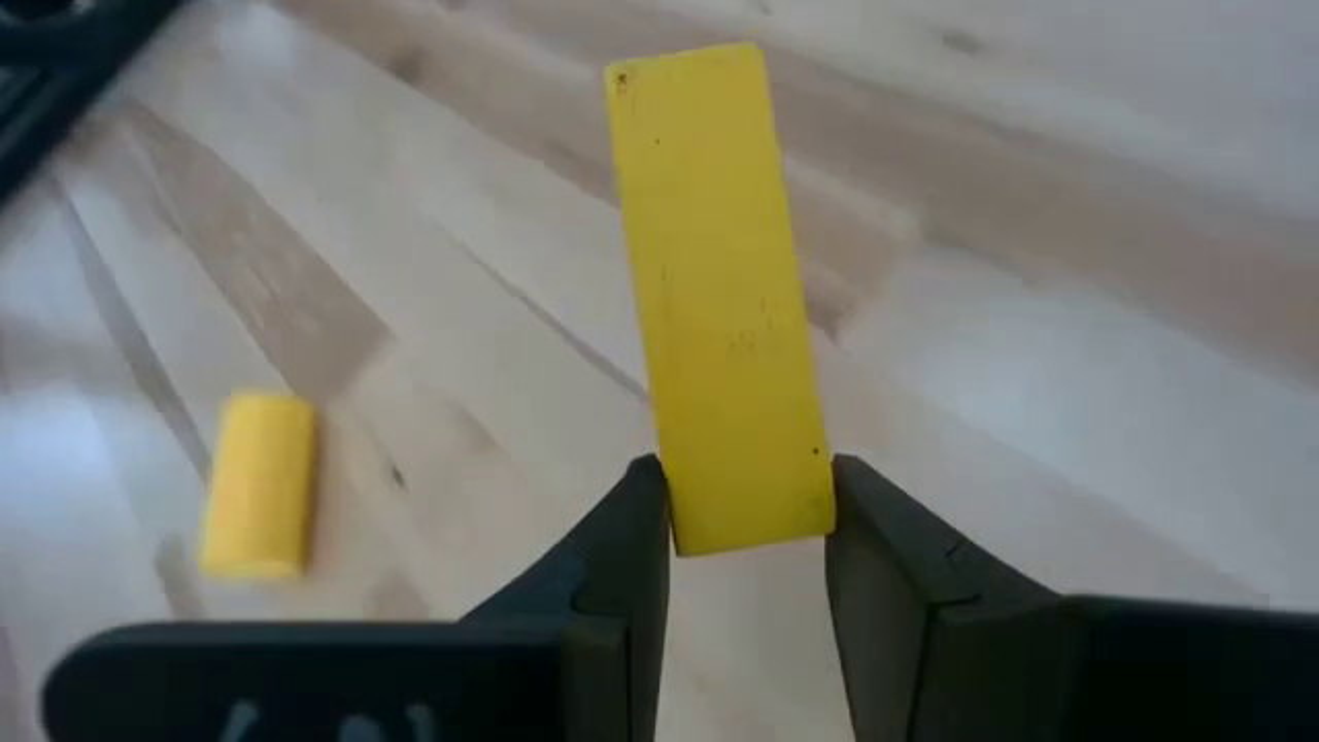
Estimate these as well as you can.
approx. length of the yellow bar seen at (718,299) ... 8 cm.
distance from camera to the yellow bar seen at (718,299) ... 10 cm.
